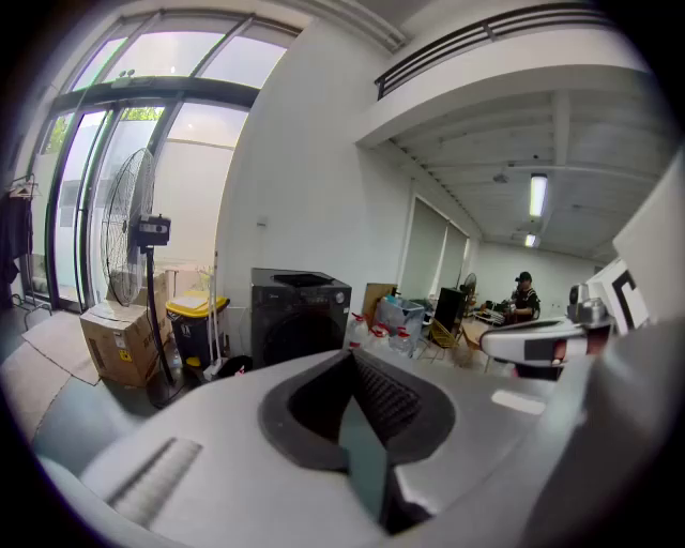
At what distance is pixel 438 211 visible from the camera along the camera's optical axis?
2881 mm

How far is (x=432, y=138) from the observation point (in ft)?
4.561

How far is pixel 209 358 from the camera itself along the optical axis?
0.916m

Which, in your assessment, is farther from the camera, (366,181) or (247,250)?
(366,181)

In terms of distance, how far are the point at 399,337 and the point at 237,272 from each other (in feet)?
5.611

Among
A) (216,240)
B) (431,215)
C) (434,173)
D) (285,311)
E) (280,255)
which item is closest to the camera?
(285,311)

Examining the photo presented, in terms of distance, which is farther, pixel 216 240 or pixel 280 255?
pixel 280 255

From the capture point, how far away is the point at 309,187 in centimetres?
142.0

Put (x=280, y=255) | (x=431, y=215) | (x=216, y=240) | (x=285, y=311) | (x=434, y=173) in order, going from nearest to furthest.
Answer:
1. (x=285, y=311)
2. (x=216, y=240)
3. (x=280, y=255)
4. (x=434, y=173)
5. (x=431, y=215)

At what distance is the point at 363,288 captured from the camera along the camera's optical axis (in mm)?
2015

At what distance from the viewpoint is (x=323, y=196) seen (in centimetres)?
151.1

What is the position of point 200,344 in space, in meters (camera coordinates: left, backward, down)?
(1.025, -0.877, 0.510)

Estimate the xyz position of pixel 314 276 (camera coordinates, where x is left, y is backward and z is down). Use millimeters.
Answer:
(198, -1073, 23)

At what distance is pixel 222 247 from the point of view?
44.63 inches

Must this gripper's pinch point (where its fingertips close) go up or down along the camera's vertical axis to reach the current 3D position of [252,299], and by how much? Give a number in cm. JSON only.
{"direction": "down", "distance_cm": 7.0}

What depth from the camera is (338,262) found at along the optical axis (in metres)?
1.753

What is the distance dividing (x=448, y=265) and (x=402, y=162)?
2.883 metres

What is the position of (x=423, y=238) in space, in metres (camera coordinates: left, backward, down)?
(-1.475, -2.767, -0.652)

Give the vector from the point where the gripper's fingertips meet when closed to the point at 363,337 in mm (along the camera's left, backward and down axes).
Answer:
(-176, -1316, 544)

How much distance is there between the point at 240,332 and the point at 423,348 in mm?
2462

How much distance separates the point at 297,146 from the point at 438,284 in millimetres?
3748

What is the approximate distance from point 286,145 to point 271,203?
58.8 cm

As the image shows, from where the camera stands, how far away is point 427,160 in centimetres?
184.8

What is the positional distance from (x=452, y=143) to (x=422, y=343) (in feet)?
9.348

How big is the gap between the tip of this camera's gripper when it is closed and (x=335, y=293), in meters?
0.827

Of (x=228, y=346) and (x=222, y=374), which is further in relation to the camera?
(x=228, y=346)

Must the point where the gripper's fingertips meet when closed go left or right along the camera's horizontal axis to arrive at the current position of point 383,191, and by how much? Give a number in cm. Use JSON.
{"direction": "right", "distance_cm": 50.3}
